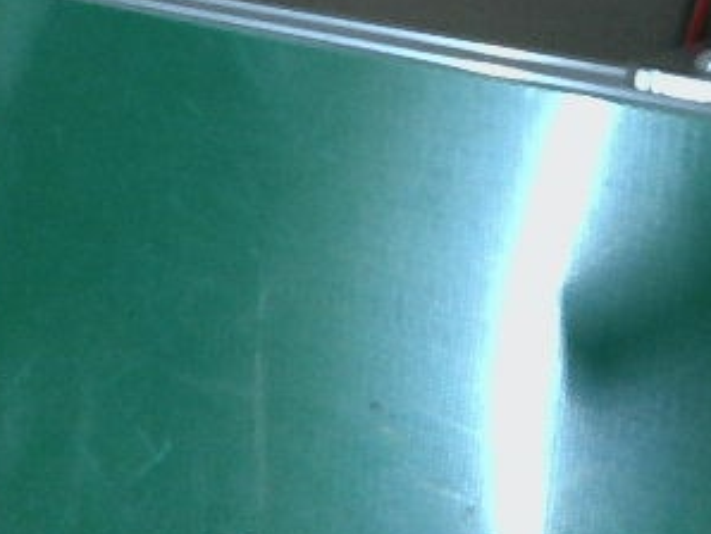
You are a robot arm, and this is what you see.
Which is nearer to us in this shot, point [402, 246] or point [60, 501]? point [402, 246]
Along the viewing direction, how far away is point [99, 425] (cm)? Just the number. 23.3
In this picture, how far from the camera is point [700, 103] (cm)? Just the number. 14.6
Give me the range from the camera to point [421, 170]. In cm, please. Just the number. 17.3
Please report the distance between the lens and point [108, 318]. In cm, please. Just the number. 22.5
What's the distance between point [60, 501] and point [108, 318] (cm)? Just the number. 4.5
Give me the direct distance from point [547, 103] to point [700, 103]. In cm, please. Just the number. 2.2
